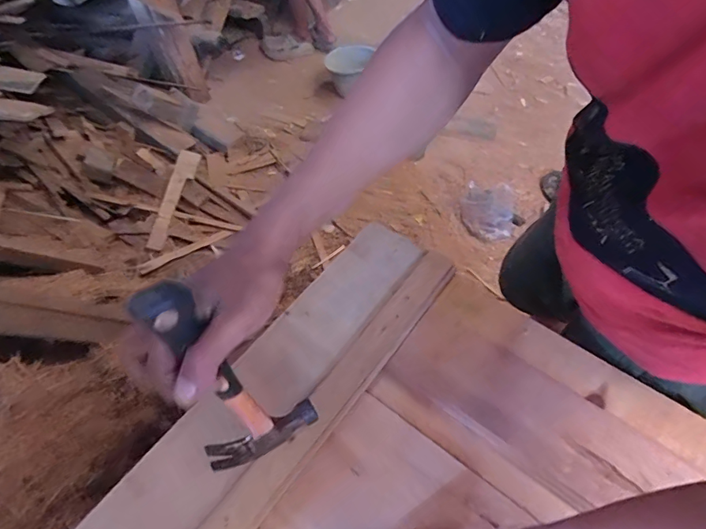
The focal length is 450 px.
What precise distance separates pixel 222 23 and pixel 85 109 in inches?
36.63

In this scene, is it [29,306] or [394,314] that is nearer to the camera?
[394,314]

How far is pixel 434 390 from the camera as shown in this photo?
1.776ft

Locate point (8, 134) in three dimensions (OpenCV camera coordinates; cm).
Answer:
(-131.5, -49.6, 165.3)

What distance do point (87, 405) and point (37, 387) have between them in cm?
10.6

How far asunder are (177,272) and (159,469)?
121.6 cm

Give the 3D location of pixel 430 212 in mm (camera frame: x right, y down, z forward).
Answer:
(309, -210, 1845)

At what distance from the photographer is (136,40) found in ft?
6.93

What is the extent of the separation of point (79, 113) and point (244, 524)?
2.10 meters

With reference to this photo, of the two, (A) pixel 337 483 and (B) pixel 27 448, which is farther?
(B) pixel 27 448

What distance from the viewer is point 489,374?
551 mm

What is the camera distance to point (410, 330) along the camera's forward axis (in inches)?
22.35

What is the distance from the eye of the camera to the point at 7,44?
5.156ft

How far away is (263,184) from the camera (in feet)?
6.61

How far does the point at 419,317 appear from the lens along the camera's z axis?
575 millimetres

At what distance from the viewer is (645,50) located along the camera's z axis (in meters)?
0.23

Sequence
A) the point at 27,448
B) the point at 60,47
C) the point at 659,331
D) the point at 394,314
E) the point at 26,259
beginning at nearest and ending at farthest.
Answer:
the point at 659,331 → the point at 394,314 → the point at 27,448 → the point at 26,259 → the point at 60,47

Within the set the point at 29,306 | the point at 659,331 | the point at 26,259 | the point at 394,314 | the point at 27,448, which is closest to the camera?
the point at 659,331

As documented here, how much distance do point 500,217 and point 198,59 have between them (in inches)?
72.63

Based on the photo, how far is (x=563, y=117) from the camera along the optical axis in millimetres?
2239

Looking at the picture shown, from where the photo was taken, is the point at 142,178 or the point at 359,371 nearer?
the point at 359,371

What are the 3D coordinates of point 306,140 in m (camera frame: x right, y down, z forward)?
(-0.233, -0.612, 2.212)

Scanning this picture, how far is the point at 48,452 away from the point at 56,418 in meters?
0.09
